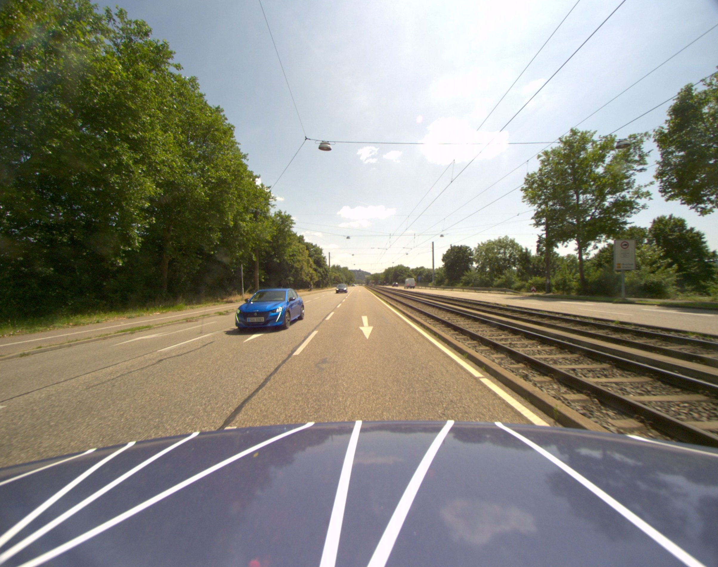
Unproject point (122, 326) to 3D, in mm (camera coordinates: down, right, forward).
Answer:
(1851, -10184, 11686)

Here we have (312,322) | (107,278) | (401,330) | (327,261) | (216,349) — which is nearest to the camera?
(216,349)

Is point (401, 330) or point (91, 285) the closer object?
point (401, 330)

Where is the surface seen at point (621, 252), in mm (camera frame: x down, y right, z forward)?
(-2336, 20117, 20782)

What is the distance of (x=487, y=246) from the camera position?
48821mm

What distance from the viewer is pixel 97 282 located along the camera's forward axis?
18.3 meters

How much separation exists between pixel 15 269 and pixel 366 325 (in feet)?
59.9

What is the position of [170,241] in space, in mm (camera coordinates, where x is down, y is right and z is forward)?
(-3507, -15738, 22638)

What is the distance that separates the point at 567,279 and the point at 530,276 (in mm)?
10260

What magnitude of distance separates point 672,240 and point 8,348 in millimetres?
65093

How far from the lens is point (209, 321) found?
13.9 m

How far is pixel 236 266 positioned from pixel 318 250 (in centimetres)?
4566

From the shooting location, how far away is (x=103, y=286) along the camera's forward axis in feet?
62.5

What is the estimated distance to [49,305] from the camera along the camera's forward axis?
14347 mm

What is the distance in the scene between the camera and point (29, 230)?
52.2 feet

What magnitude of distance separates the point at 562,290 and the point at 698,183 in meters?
15.1

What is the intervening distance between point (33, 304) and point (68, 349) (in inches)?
399

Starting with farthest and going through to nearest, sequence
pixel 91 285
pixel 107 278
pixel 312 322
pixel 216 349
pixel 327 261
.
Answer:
pixel 327 261 > pixel 107 278 > pixel 91 285 > pixel 312 322 > pixel 216 349

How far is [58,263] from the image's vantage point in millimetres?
17238

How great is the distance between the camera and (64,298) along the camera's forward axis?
14.9 m

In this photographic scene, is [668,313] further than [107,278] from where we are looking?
No

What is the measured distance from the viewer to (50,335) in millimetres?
9663

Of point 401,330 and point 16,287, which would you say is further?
point 16,287
